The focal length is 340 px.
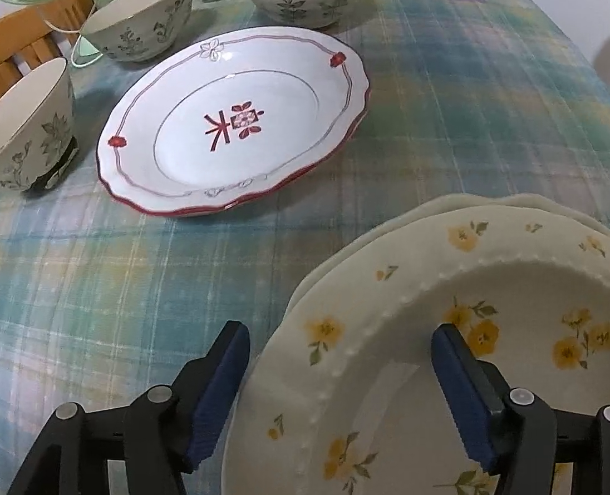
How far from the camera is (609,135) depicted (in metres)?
0.181

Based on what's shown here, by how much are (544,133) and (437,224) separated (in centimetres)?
15.4

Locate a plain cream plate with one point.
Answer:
(533, 199)

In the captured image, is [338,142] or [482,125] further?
[482,125]

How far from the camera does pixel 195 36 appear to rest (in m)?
0.303

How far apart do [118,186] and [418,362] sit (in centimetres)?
16.9

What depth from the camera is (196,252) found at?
6.99 inches

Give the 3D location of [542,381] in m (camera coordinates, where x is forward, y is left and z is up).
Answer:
(0.111, -0.099, -0.059)

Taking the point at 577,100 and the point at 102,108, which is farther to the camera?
the point at 102,108

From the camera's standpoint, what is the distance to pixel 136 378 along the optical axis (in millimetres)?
149

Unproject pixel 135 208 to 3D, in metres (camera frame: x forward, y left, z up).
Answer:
(0.154, 0.084, 0.019)

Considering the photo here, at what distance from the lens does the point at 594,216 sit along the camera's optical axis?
0.153 meters

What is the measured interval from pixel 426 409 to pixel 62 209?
265 mm

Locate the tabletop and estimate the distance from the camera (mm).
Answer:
(447, 100), 209 mm

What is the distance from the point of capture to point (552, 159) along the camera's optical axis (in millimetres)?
176

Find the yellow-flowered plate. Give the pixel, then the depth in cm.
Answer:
[406,405], 11.0 cm

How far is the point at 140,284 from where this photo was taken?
17.3cm

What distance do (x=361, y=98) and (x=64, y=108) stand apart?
0.211 metres

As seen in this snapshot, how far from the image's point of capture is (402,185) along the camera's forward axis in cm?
18.0

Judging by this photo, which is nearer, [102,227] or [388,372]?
[388,372]
